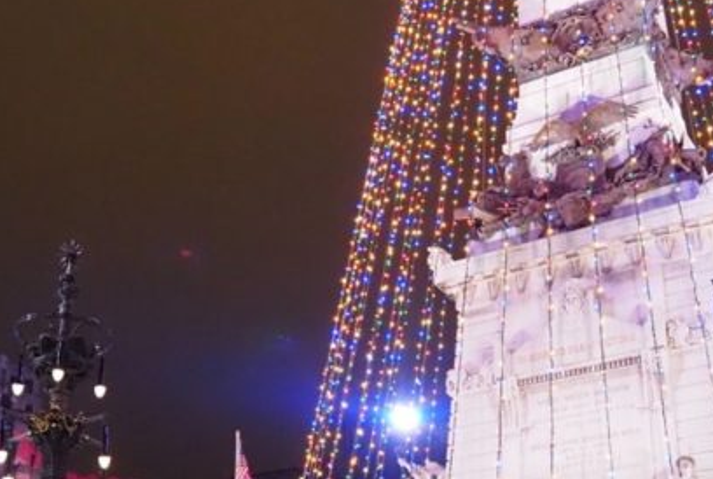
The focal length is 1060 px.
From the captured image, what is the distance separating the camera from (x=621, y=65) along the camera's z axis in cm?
2977

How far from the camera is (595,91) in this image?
2979cm

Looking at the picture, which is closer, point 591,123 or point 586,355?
point 586,355

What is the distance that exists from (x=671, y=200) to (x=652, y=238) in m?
1.03

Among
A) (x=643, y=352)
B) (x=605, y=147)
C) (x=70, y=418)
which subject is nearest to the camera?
(x=70, y=418)

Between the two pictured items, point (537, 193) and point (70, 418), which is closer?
point (70, 418)

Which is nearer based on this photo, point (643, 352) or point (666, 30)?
point (643, 352)

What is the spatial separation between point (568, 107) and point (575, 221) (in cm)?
466

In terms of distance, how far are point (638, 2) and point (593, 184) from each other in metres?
6.10

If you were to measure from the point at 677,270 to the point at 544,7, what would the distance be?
11421 millimetres

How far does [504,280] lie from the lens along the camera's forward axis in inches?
1045

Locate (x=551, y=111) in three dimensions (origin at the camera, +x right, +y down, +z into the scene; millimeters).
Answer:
(5472, -3604, 30234)

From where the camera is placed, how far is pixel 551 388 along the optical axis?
24391 mm

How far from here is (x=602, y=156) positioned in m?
28.0

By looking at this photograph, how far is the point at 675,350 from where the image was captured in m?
23.3

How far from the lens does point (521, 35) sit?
31429 millimetres

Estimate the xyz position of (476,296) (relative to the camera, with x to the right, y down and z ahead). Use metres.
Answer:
(3.01, 1.43, 26.88)

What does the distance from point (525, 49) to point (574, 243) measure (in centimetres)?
791

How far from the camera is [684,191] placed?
25.0 metres

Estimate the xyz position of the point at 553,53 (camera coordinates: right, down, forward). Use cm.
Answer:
(566, -536, 3105)

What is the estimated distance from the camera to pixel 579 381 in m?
24.1

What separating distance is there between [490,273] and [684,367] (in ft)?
18.4

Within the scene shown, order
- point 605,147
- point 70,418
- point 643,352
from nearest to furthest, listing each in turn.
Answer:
1. point 70,418
2. point 643,352
3. point 605,147
